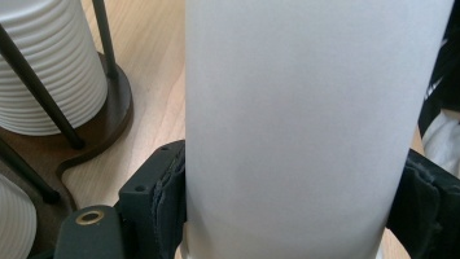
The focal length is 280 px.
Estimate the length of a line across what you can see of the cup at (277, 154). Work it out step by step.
Physical span ≈ 5.5 cm
Opposite edges: (185, 153), (405, 156)
Span in the image = √((405 − 185)² + (156 − 153)²) = 220 px
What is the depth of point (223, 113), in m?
0.062
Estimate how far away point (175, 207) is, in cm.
8.1
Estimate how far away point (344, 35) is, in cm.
4.9
